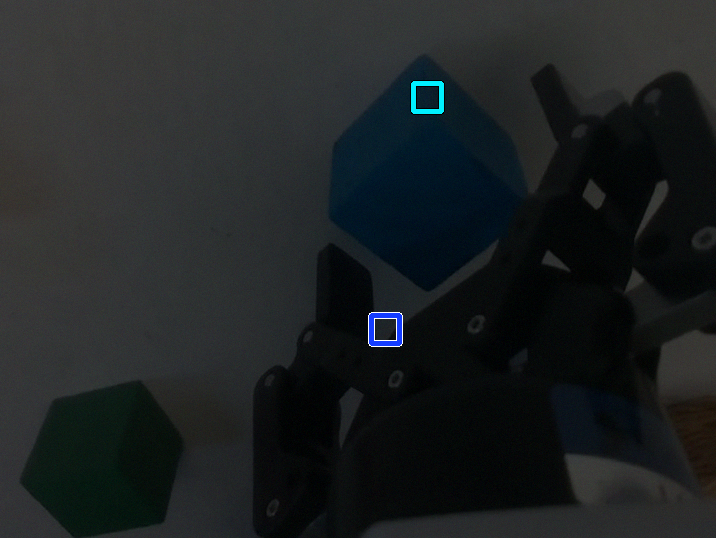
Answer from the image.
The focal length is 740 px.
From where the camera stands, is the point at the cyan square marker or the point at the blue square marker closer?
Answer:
the point at the cyan square marker
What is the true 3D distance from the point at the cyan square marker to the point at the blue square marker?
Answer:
135 mm
